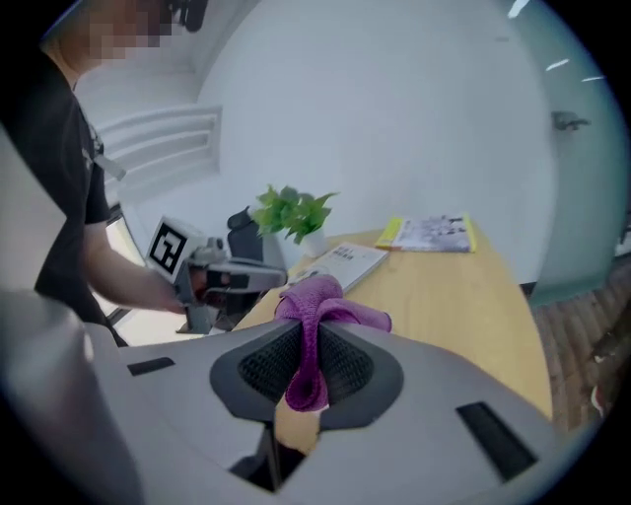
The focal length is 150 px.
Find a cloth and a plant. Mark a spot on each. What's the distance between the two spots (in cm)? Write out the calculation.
Cloth: pixel (314, 300), depth: about 10.8 cm
Plant: pixel (292, 211), depth: about 48.3 cm
Difference across the image: about 17.7 cm
Depth difference = 48.3 - 10.8 = 37.5 cm
Total distance = sqrt(difference across the image^2 + depth difference^2) = sqrt(17.7^2 + 37.5^2) = 41.5 cm
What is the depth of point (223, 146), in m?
1.18
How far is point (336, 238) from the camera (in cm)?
62.4
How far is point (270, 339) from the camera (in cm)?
6.9
